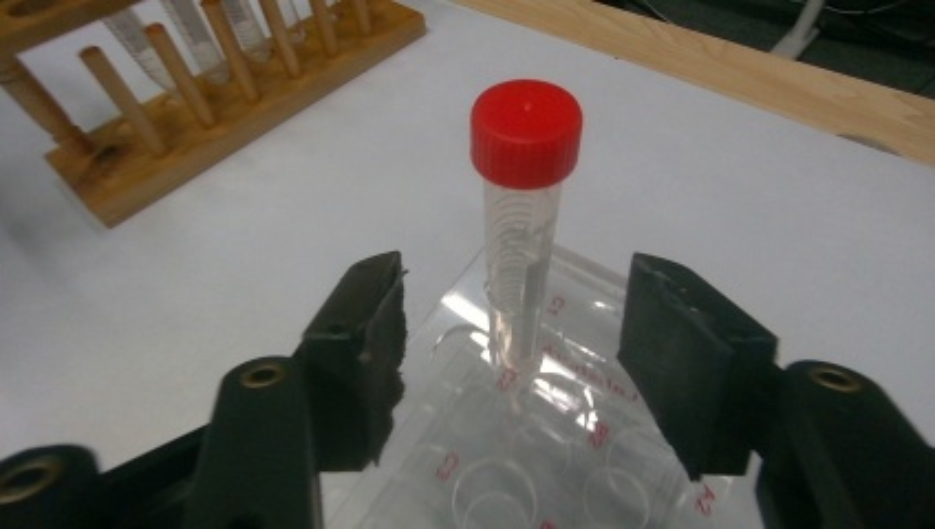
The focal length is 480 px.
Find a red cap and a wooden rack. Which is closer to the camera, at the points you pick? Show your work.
Red cap: pixel (528, 117), depth ≈ 8.5 cm
Wooden rack: pixel (124, 162), depth ≈ 26.0 cm
Depths: 8.5 < 26.0
Answer: red cap
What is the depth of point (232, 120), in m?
0.275
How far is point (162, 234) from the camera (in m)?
0.247
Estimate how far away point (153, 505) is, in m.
0.061
